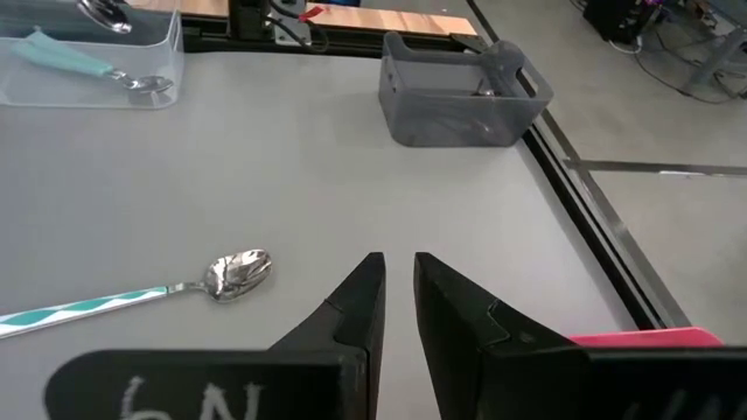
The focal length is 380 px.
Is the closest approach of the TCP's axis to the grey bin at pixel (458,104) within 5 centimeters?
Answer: no
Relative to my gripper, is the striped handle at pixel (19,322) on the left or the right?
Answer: Confirmed: left.
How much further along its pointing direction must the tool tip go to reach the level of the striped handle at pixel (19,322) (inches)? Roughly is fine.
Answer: Looks like 5 inches.
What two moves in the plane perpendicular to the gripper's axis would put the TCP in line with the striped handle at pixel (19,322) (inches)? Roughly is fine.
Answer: Move 10 inches to the left and 5 inches down.
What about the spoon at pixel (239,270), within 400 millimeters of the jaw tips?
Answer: yes
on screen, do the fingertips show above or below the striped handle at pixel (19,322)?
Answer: The fingertips appear above the striped handle at pixel (19,322) in the picture.
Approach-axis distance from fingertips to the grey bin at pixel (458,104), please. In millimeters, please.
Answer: Roughly 347 millimeters.
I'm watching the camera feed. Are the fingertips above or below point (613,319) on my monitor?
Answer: The fingertips appear above point (613,319) in the image.
